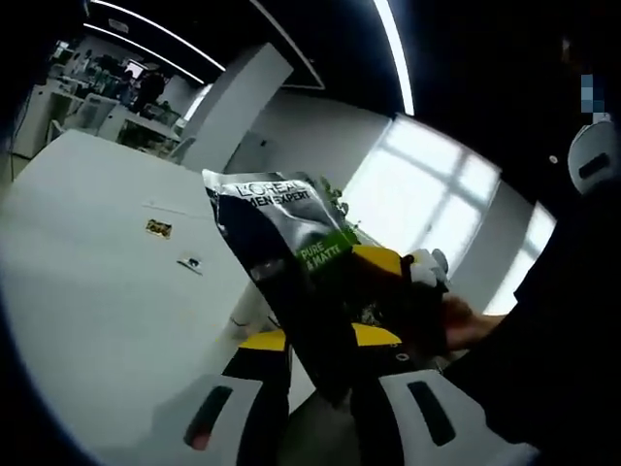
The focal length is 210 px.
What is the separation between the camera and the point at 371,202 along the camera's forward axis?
256.0 cm

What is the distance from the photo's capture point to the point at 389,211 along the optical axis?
8.041 feet

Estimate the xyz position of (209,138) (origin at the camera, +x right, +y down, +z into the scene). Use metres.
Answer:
(-1.532, -1.373, 2.465)

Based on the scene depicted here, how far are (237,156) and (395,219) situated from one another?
3041 mm

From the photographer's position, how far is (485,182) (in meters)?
1.912

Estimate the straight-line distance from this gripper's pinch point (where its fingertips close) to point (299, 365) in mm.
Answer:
256

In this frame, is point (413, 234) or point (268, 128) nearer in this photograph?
point (413, 234)

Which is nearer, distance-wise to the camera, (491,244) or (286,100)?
(491,244)

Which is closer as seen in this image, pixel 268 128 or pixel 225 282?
pixel 225 282

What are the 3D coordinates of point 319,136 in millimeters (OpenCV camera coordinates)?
(73, -1498, 2939)

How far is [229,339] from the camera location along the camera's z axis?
27.4cm

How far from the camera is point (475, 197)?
77.66 inches

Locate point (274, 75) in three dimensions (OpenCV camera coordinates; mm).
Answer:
(-626, -2417, 2422)

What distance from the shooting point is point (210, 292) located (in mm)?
341

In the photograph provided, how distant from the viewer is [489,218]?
72.55 inches

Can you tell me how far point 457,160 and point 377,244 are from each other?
158.5cm

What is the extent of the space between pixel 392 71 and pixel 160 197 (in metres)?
2.896

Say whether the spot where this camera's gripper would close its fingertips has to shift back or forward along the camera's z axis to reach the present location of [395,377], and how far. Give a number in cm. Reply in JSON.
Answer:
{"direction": "back", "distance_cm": 6.8}

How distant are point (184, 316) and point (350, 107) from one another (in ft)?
11.205

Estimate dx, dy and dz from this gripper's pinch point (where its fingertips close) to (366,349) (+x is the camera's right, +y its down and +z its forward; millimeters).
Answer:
(25, 1, -45)

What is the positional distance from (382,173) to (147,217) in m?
2.629

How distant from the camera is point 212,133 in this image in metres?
2.442

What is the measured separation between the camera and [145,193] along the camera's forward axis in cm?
45.7

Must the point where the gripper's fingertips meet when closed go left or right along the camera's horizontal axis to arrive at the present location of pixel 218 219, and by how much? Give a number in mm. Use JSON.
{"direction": "left", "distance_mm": 51}

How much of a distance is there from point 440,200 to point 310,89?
2976 mm

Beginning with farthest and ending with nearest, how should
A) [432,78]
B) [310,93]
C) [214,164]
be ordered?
[310,93]
[214,164]
[432,78]

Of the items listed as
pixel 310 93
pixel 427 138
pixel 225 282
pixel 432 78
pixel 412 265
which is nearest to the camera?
pixel 412 265
